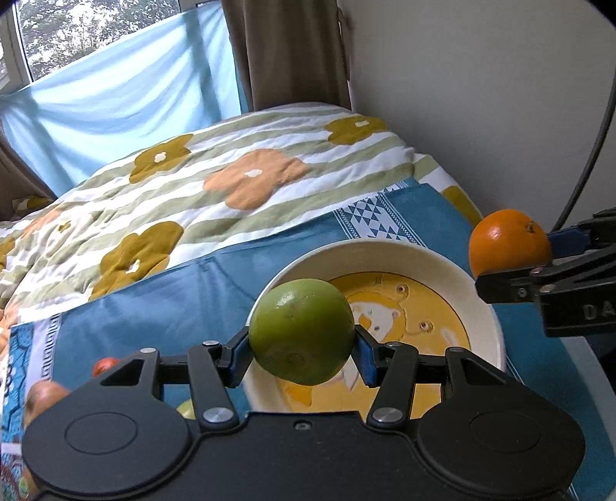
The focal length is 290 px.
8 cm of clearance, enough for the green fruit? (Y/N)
Y.
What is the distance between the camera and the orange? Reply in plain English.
Approximately 12.4 cm.
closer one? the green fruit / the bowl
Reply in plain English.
The green fruit is nearer the lens.
